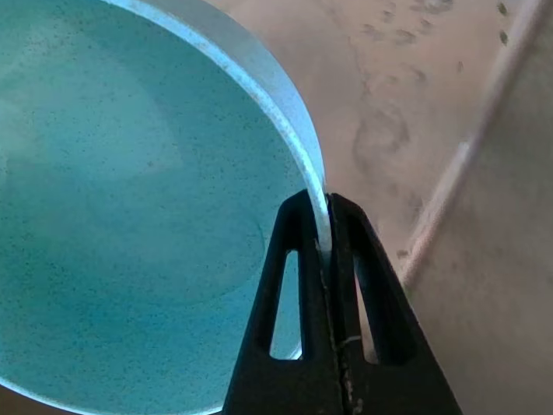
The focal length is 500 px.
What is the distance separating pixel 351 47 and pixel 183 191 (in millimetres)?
236

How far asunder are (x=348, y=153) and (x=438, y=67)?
8.7cm

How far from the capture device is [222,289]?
172 millimetres

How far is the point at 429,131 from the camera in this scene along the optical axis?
0.367 m

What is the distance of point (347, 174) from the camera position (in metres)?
0.390

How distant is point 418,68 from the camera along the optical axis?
1.168 ft

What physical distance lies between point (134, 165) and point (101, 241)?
1.24 inches

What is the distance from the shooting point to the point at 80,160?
165mm

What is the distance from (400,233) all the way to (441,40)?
0.471ft

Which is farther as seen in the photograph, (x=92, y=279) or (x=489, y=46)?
(x=489, y=46)

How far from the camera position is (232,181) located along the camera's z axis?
16.1cm

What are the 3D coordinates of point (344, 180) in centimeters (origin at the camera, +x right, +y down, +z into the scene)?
(5.2, -2.1, 39.3)

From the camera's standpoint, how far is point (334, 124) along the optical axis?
380 millimetres

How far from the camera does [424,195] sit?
381 mm

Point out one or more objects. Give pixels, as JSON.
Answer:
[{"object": "teal bowl", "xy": [46, 198]}]

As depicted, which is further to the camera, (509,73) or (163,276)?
(509,73)

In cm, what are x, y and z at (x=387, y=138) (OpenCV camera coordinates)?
(8.2, -5.1, 37.5)
